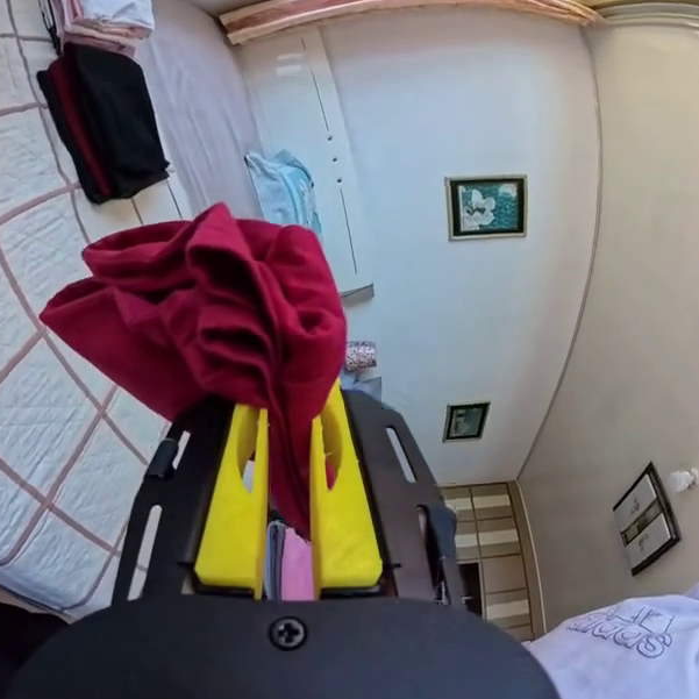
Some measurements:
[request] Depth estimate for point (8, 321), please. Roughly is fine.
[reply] The camera is 1 foot from point (8, 321).
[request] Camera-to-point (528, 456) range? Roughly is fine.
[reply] Maybe 12 feet.
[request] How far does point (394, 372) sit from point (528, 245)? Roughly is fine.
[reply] Around 5 feet, point to point.
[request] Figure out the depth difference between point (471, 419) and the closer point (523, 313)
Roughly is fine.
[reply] Point (471, 419) sits 2 feet further back.
